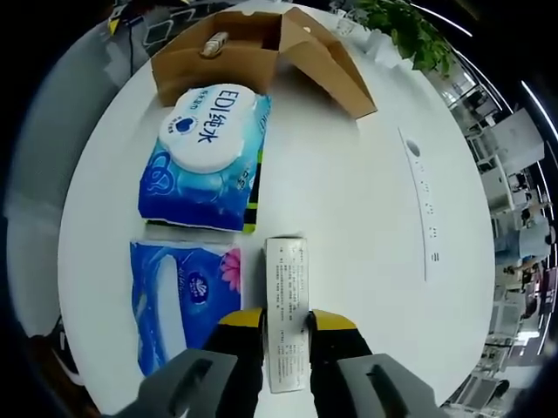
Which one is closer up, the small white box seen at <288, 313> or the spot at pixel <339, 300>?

The small white box seen at <288, 313>.

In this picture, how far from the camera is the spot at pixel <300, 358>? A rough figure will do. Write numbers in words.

Ten centimetres.

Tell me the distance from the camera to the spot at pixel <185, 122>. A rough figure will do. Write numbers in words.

Eleven centimetres.

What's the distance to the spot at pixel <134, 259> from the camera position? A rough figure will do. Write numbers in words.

Ten centimetres.

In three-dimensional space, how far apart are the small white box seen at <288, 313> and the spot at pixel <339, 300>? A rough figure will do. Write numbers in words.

Ten centimetres.

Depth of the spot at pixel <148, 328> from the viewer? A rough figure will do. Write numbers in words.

Eight centimetres.

